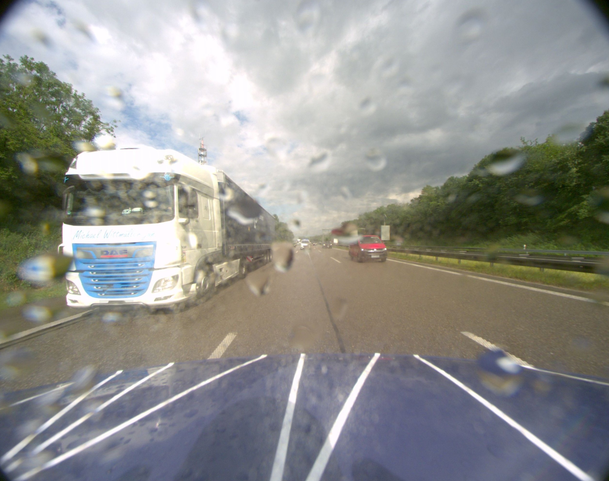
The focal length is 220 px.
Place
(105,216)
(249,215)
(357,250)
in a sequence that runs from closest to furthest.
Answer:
(105,216) → (249,215) → (357,250)

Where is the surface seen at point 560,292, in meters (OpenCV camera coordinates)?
(7.41, 1.51, 6.40)

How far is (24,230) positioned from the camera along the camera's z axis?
11.5m

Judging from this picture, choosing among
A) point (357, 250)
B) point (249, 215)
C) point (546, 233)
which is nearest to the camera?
point (249, 215)

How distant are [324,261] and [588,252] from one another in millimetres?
30349

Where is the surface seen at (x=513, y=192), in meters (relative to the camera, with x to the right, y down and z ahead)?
(34.24, -7.78, 36.56)

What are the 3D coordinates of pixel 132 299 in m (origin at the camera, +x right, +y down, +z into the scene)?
(-3.61, 1.23, 4.55)

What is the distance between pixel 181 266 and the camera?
485 centimetres

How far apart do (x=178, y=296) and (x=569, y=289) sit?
408 inches

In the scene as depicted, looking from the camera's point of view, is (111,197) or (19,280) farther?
(19,280)

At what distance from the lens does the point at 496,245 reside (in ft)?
123

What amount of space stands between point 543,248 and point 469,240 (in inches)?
667

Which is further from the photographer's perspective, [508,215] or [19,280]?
[508,215]

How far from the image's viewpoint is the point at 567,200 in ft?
106

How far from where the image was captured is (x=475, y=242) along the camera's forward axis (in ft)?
139

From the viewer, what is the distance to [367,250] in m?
16.2

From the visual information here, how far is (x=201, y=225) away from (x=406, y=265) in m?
12.4

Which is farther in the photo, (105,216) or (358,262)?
(358,262)

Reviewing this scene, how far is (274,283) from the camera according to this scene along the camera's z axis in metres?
8.87

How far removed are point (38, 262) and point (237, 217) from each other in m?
9.98

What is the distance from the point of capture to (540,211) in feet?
113

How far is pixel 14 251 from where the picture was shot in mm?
10048

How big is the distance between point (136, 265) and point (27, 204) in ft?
57.1
